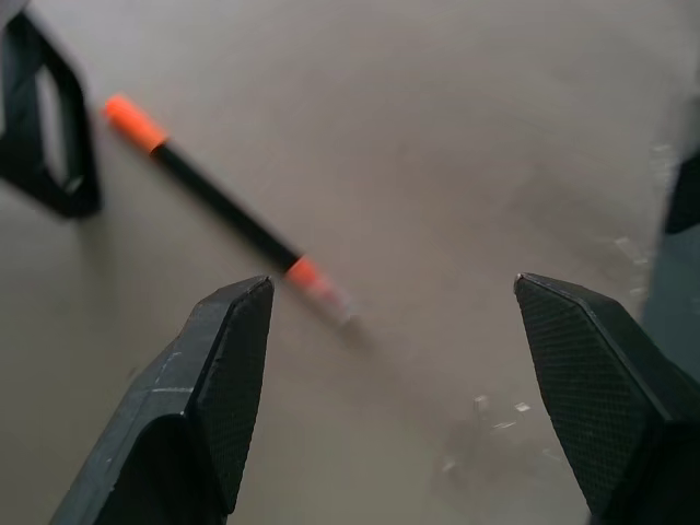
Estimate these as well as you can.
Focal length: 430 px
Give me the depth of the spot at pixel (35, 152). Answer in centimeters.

13.1 centimeters or so.

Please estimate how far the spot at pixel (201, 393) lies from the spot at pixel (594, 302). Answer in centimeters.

Approximately 6.7 centimeters.

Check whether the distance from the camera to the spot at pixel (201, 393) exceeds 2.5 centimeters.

yes

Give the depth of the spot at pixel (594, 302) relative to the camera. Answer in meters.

Its depth is about 0.076 meters.

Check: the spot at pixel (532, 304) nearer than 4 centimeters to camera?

no

